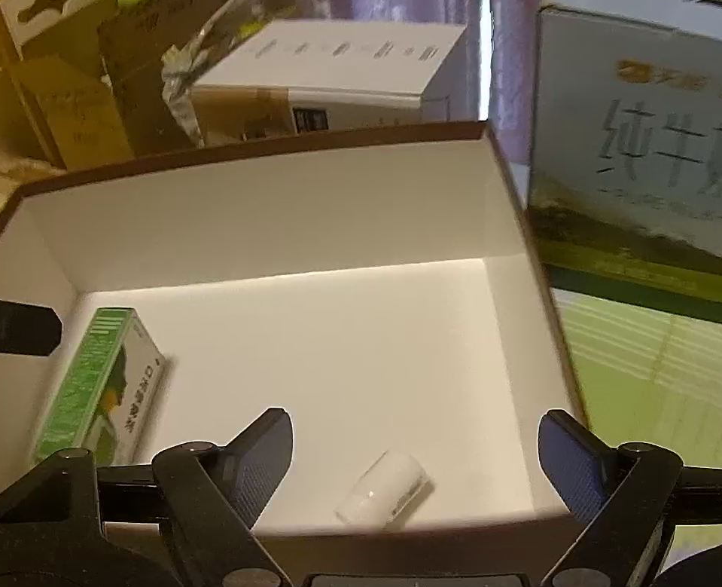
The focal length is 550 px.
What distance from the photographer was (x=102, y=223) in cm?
38.2

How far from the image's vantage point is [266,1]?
57.80 inches

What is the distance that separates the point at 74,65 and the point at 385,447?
889mm

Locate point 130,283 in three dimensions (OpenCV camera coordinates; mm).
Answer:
(-186, -7, 427)

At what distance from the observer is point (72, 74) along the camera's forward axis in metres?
0.876

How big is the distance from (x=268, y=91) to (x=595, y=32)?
0.219 m

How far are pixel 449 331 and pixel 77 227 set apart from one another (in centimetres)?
28.2

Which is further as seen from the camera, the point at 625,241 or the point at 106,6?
the point at 106,6

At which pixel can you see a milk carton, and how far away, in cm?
(717, 155), 25.8 cm

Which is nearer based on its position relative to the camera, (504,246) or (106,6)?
(504,246)

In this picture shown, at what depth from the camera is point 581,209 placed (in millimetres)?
326

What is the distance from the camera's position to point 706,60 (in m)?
0.225

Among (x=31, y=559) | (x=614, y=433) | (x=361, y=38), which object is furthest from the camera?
(x=361, y=38)

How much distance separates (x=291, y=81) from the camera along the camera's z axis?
36.4cm

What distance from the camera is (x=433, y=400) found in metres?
0.334

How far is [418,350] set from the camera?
0.361 metres

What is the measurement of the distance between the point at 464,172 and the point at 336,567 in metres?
0.254

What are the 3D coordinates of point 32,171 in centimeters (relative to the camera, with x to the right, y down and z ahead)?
(-80.7, -29.0, 118.2)
